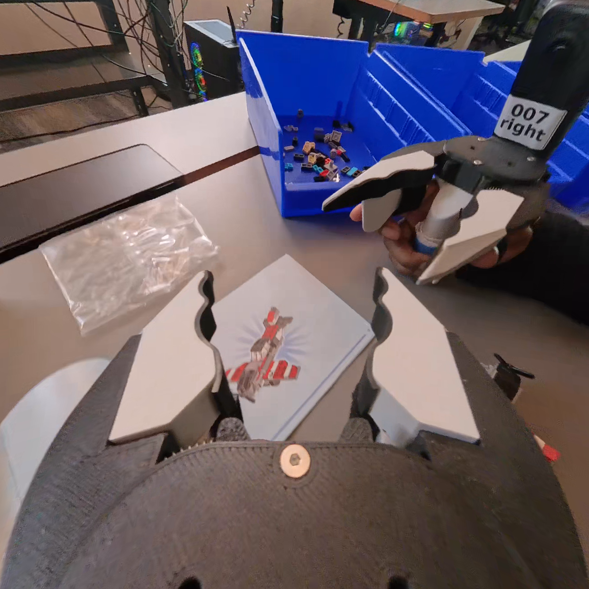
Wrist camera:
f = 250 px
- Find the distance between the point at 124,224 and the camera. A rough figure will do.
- roughly 27 centimetres
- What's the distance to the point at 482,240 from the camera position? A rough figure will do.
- roughly 14 centimetres
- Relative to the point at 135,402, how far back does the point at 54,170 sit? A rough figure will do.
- roughly 24 centimetres
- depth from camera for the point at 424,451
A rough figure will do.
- roughly 6 centimetres
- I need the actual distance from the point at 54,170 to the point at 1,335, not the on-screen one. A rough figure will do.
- roughly 22 centimetres
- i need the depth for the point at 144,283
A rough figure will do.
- roughly 24 centimetres
